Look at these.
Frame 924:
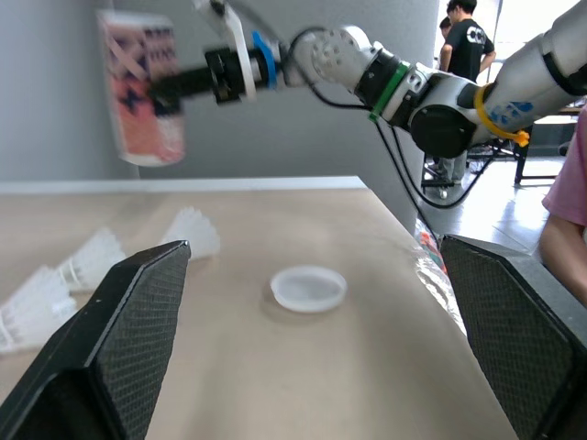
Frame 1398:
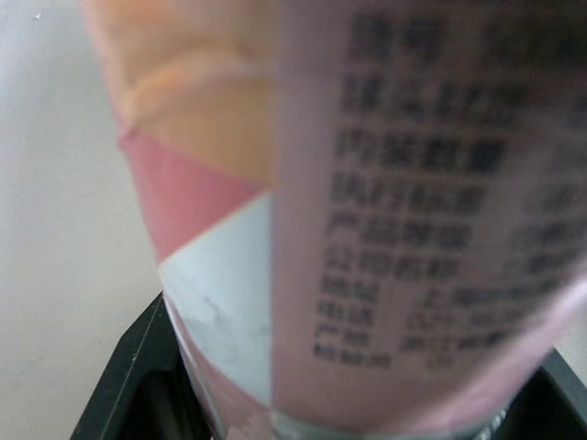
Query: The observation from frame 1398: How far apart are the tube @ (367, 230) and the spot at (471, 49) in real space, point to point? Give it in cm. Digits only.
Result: 2.6
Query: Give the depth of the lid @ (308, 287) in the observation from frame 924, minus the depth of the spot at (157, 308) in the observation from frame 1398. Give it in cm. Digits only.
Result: 27.0
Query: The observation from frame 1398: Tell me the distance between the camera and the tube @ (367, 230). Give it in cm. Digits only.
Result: 4.9
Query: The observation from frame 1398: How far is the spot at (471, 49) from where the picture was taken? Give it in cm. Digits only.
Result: 4.4
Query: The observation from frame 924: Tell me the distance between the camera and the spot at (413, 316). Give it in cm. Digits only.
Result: 29.6
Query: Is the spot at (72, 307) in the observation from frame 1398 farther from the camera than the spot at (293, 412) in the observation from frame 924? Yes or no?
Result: no
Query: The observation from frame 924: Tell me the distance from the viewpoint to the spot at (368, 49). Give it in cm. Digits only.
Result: 38.8
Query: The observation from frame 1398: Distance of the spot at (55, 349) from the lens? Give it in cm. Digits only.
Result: 10.7
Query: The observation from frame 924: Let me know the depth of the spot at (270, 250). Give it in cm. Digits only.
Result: 42.1
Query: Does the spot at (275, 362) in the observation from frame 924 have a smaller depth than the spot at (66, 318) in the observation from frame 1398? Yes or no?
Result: no
